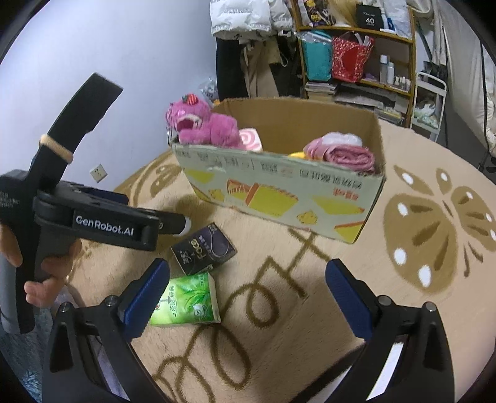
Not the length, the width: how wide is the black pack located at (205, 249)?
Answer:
0.065 metres
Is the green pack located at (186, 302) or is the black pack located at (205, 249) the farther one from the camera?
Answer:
the black pack
